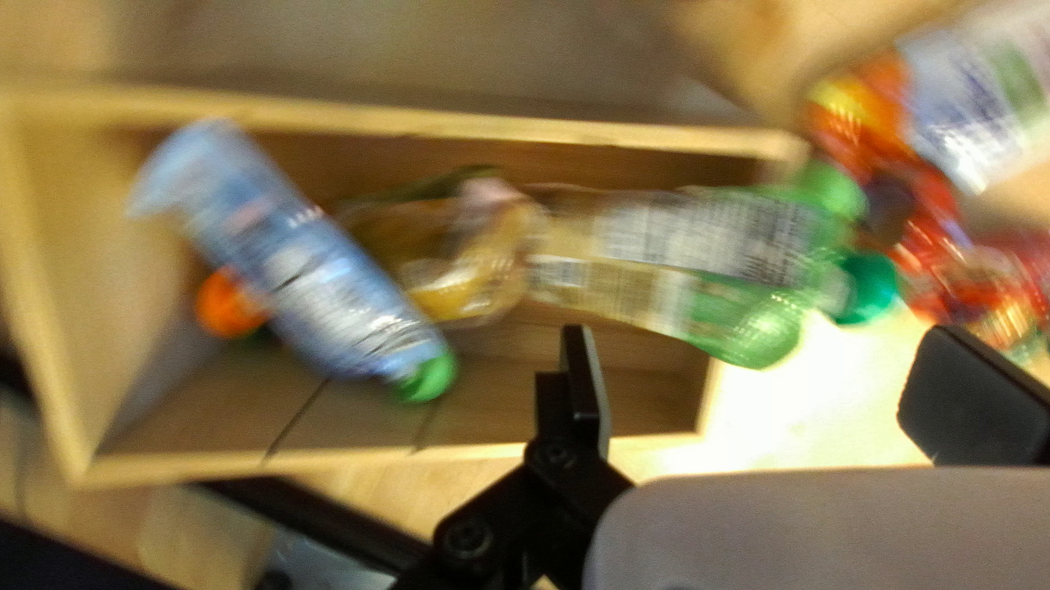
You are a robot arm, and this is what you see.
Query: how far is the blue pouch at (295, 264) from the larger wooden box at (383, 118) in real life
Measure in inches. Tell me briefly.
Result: Just about 2.6 inches.
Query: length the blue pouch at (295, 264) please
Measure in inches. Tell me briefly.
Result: Roughly 6.0 inches.
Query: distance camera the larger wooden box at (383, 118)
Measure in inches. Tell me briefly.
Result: 7.6 inches or so.
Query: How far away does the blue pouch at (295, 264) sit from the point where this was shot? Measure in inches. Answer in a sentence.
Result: I'd say 8.5 inches.
